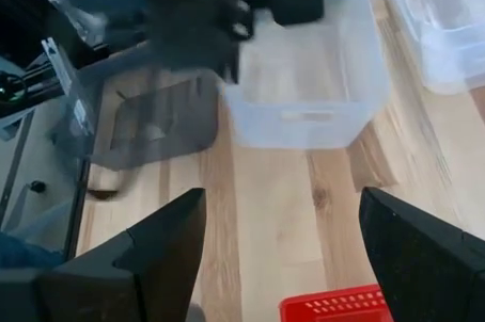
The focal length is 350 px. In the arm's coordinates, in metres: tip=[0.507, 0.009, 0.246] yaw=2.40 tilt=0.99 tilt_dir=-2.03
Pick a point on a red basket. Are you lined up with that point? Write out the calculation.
Red basket: pixel (344, 311)
Where the gripper would land if lowered straight down: (367, 297)
Offset right in the picture ~ -0.024 m
Offset up in the picture ~ -0.006 m
Picture right, in the arm's axes = (cos(yaw), sin(yaw)) = (cos(2.40), sin(2.40)) = (-0.737, 0.675)
Picture up, in the arm's axes = (-sin(yaw), cos(yaw)) = (-0.675, -0.737)
Move = offset right * picture right + offset up * picture up = -0.024 * (-0.737, 0.675) + (-0.006) * (-0.675, -0.737) = (0.022, -0.012) m
New position = tip + move = (0.507, 0.009) + (0.022, -0.012) = (0.529, -0.003) m
Length of the move = sqrt(0.022**2 + (-0.012)**2) = 0.025 m
Lined up (within 0.02 m)? 0.025 >= 0.02, so no
